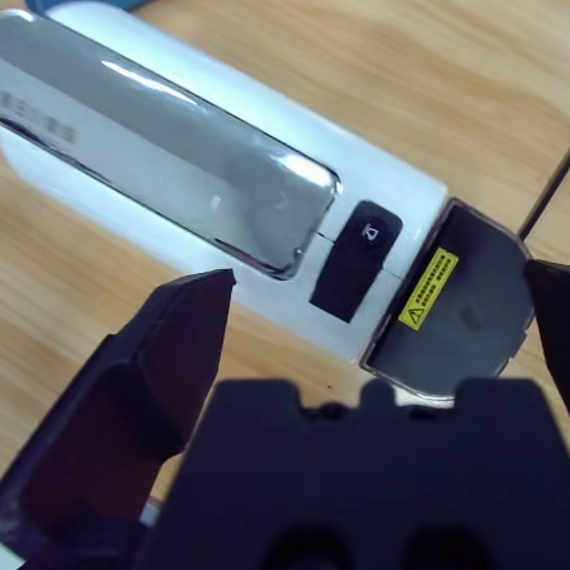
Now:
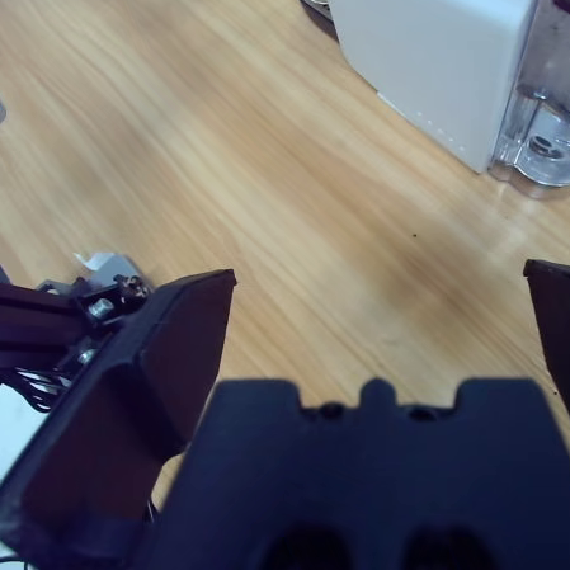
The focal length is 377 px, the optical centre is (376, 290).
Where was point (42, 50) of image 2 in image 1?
out of view
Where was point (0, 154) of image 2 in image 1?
out of view
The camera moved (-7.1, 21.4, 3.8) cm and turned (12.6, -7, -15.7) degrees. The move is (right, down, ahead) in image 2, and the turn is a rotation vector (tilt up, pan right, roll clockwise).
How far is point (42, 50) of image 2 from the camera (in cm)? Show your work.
Same point in image 1: out of view, so can't triangulate
Estimated depth ≈ 42.7 cm
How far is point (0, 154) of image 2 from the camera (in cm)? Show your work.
Same point in image 1: out of view, so can't triangulate
Estimated depth ≈ 40.3 cm
